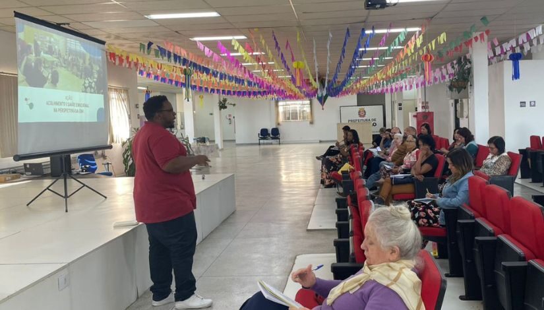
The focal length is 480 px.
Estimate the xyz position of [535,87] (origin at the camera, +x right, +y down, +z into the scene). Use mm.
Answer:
(6035, -1546, 11031)

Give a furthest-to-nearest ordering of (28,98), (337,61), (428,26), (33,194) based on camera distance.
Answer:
(337,61) → (428,26) → (33,194) → (28,98)

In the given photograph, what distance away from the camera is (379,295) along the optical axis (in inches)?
70.9

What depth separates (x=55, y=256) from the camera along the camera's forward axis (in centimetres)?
309

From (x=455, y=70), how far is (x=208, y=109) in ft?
71.1

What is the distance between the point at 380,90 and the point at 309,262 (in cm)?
2047

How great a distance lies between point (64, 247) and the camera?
132 inches

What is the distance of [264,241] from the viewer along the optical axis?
555cm

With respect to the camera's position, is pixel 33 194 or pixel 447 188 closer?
pixel 447 188

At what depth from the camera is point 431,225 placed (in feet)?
13.7

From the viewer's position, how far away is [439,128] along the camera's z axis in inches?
773

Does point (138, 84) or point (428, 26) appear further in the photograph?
point (138, 84)

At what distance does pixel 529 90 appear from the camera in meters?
11.0

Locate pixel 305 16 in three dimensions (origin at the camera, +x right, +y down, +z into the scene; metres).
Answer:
(0.59, -2.40, 8.39)

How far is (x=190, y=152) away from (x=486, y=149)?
6.34 meters

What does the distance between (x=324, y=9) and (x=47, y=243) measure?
5862mm

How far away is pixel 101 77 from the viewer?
5465 millimetres

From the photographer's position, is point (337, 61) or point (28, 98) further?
point (337, 61)

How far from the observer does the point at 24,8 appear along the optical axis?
23.9 feet

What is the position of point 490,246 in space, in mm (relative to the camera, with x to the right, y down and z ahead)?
(1365, 569, 3006)

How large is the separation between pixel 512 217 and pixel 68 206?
422 cm

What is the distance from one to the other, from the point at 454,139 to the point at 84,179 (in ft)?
21.6

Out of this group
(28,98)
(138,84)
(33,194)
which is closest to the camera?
(28,98)
